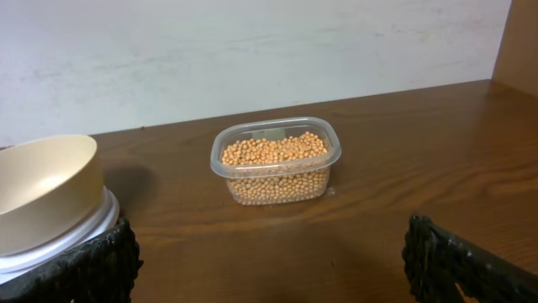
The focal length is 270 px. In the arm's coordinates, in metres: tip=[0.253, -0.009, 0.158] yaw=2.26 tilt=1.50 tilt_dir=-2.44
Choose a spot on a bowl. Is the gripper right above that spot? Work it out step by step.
Bowl: pixel (51, 172)
Spot straight below the gripper: below the picture
Gap right in the picture ≈ -0.314 m
Gap up in the picture ≈ 0.242 m
Picture right, in the arm's axes = (cos(yaw), sin(yaw)) = (cos(2.26), sin(2.26)) = (-0.636, 0.772)
Picture up, in the arm's axes = (-sin(yaw), cos(yaw)) = (-0.772, -0.636)
Move = gap right × picture right + gap up × picture up = -0.314 × (-0.636, 0.772) + 0.242 × (-0.772, -0.636) = (0.013, -0.396) m
New position = tip + move = (0.253, -0.009) + (0.013, -0.396) = (0.266, -0.405) m
Distance to move = √(0.013² + (-0.396)²) = 0.396 m
Lined up (within 0.02 m)? 0.396 ≥ 0.02, so no
